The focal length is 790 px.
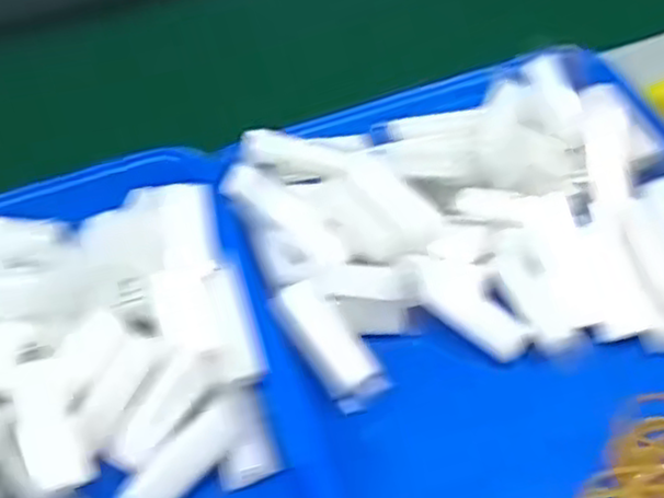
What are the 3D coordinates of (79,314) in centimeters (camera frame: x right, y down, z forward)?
(-11.6, 3.0, 36.4)

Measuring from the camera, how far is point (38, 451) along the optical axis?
0.32 metres

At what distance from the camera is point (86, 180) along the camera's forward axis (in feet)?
1.34

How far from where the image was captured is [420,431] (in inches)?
14.56

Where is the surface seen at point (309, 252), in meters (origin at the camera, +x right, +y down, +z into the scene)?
(-0.011, 0.002, 0.397)

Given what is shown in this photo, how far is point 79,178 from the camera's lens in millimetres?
415

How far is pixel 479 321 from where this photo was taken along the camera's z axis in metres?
0.37

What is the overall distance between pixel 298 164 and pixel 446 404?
0.467 feet

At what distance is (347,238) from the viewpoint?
15.68 inches

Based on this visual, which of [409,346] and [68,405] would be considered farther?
[409,346]

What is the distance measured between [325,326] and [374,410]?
45 mm

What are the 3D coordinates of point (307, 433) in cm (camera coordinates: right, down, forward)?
(-1.1, 8.2, 35.0)

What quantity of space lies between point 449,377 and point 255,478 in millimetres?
104

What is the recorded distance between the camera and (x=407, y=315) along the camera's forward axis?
0.38 m

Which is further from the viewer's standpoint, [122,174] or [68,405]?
[122,174]

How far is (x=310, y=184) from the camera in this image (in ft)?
1.35

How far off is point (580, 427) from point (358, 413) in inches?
4.22

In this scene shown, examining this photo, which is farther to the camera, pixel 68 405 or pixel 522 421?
pixel 522 421

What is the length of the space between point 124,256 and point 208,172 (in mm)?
62

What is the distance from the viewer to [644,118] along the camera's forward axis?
0.42 m

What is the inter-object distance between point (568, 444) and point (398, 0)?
203.2 centimetres
